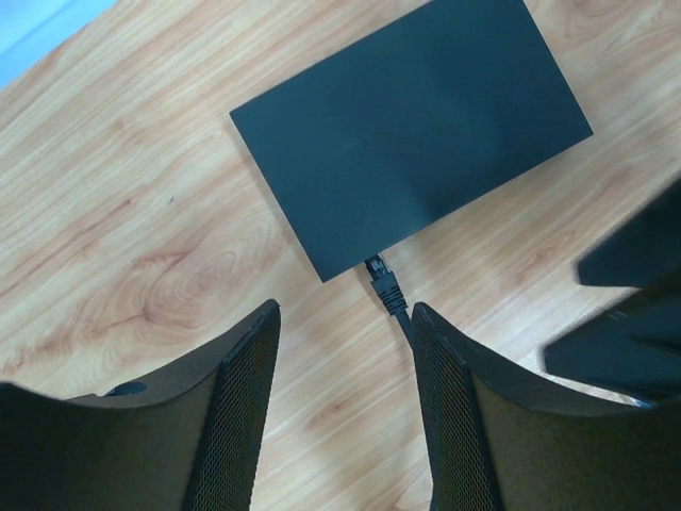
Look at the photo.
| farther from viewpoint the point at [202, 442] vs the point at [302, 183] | point at [302, 183] |
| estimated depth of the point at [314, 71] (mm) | 209 |
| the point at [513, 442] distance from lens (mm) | 59 |
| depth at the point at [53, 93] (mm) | 234 |
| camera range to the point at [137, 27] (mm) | 233 |
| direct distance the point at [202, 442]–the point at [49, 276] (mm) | 220 |
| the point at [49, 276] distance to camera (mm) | 235 |
